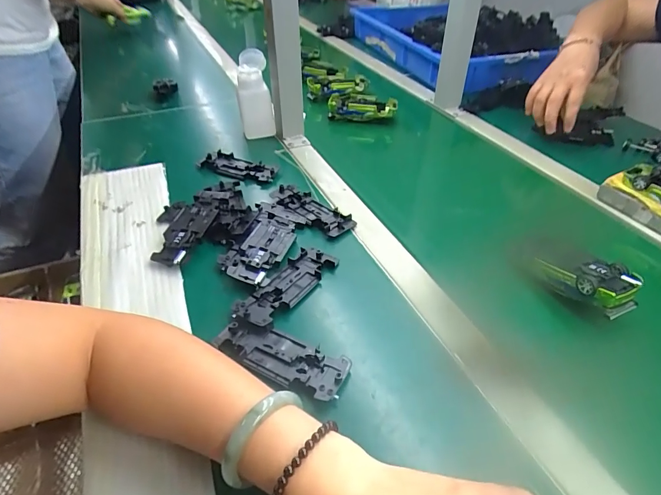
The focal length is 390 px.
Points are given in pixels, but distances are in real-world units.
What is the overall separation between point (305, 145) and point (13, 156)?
610mm

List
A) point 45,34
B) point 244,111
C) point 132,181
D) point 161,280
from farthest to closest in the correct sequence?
1. point 45,34
2. point 244,111
3. point 132,181
4. point 161,280

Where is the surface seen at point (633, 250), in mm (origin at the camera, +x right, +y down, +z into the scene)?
(424, 5, 522)

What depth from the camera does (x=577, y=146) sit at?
68.9 cm

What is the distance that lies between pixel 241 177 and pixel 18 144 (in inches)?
22.56

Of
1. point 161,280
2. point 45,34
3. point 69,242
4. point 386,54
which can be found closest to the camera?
point 161,280

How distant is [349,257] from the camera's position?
45.3cm

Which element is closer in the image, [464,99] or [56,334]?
[56,334]

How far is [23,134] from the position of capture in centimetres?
85.1

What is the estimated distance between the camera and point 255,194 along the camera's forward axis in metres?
0.552

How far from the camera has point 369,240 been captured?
499mm

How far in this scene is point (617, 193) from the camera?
0.521 metres

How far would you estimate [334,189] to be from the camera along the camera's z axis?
1.872 ft

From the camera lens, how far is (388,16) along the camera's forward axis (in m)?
1.330

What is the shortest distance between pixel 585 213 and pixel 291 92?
1.894 feet

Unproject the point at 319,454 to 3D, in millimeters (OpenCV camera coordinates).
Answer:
(-6, 122, 232)

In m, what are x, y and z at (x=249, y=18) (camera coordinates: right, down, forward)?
(-0.331, -0.946, 1.640)

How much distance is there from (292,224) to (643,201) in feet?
1.518

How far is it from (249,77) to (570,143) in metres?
0.578

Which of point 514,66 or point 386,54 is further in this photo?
point 386,54

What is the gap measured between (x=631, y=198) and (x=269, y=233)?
1.593ft

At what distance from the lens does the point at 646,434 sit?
59.5cm

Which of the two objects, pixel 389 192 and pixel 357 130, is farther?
pixel 389 192
